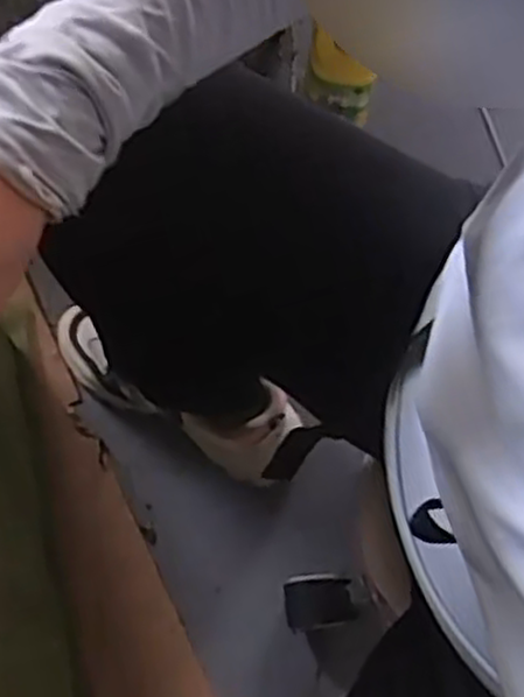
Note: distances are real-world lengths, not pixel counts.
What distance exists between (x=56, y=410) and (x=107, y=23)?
58.8cm

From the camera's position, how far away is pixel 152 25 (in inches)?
11.28

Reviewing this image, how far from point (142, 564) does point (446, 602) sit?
0.44 meters

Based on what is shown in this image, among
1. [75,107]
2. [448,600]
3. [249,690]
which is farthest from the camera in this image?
[249,690]

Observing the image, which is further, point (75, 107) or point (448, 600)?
point (448, 600)

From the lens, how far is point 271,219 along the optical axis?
674 mm

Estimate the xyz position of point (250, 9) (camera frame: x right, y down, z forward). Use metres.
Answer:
(-0.005, -0.138, 0.326)

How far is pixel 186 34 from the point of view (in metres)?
0.30

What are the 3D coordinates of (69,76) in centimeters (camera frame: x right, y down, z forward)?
(-6.5, -9.2, 27.0)

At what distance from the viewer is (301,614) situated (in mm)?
752

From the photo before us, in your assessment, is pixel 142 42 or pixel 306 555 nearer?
pixel 142 42

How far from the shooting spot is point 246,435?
74.2 centimetres

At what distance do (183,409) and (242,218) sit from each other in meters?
0.18

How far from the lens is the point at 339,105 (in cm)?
83.7

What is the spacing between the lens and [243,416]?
2.432 ft

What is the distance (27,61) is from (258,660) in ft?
2.09

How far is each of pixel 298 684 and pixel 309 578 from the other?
0.09m

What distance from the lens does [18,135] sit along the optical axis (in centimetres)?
25.7

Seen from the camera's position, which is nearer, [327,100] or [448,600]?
[448,600]

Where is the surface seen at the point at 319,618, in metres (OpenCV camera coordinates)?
(0.046, 0.222, 0.747)

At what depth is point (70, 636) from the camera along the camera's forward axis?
2.579 ft

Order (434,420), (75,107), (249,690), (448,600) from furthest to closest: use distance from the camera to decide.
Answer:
1. (249,690)
2. (448,600)
3. (434,420)
4. (75,107)

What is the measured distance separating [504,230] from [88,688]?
2.004 ft
